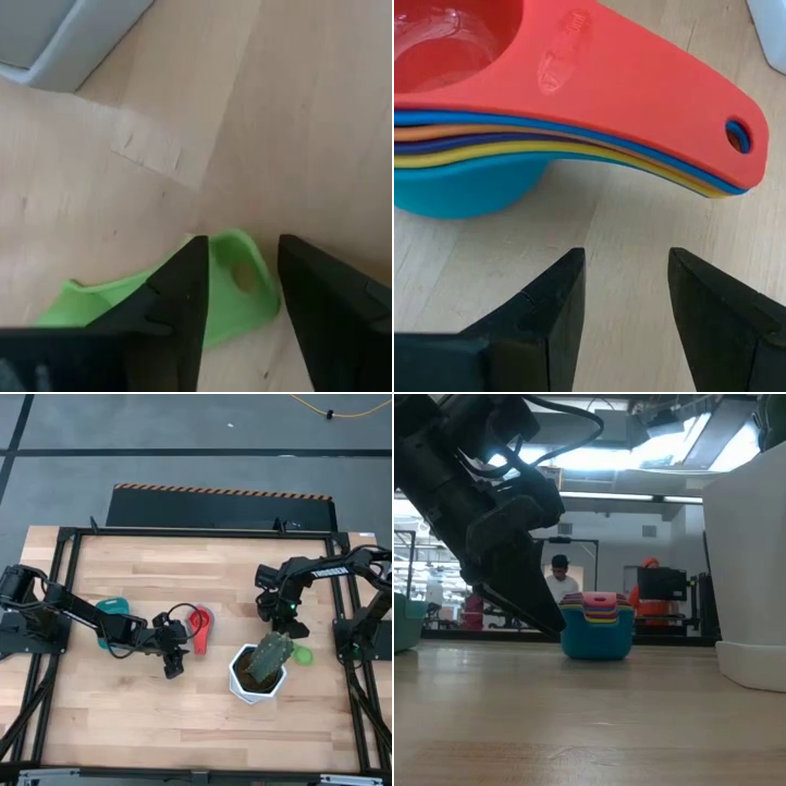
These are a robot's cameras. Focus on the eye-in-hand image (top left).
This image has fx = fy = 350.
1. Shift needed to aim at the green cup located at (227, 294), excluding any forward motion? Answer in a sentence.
You point straight at the green cup located at (227, 294) after moving 0.7 cm to the left and 1.6 cm down.
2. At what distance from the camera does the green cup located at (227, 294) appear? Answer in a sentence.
Relative to the camera, the green cup located at (227, 294) sits at a depth of 11.4 cm.
